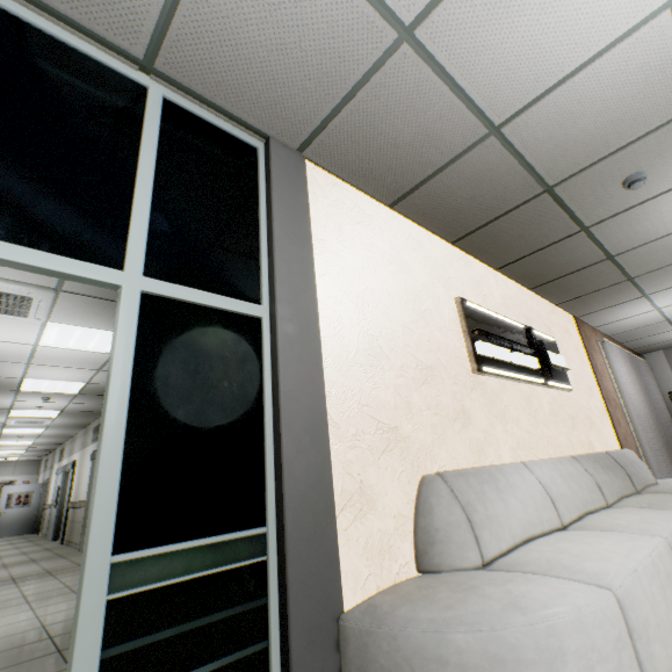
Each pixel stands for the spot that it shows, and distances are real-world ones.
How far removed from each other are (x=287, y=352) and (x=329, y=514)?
2.69 ft

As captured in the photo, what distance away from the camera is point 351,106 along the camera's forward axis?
7.55 ft

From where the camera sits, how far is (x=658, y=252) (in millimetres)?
4523

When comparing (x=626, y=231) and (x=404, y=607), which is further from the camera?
(x=626, y=231)

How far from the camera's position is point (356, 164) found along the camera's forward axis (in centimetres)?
275

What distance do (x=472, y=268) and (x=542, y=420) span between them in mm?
1802

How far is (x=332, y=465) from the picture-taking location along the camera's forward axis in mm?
1964

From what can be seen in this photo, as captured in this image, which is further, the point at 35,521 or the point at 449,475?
the point at 35,521

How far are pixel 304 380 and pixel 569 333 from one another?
5.52 metres

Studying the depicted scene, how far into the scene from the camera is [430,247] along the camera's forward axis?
11.7 feet

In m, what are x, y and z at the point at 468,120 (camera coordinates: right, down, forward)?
(0.90, -1.47, 2.48)

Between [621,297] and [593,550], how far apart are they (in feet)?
16.9

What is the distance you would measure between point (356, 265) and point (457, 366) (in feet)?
4.20

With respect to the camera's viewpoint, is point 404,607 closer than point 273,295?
Yes

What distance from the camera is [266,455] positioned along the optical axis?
1.79 meters

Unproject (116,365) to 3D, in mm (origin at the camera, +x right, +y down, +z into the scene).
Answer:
(-868, 112, 1470)

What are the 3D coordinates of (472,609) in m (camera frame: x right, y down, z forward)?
(0.53, 1.06, 1.48)

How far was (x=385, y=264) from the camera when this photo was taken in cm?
295

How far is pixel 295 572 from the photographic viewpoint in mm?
1617

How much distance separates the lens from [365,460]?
83.8 inches

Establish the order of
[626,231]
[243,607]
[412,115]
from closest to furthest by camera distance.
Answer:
[243,607] → [412,115] → [626,231]

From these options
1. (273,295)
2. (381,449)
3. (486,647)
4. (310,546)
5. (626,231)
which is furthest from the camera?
(626,231)

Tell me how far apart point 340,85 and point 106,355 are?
18.7 ft
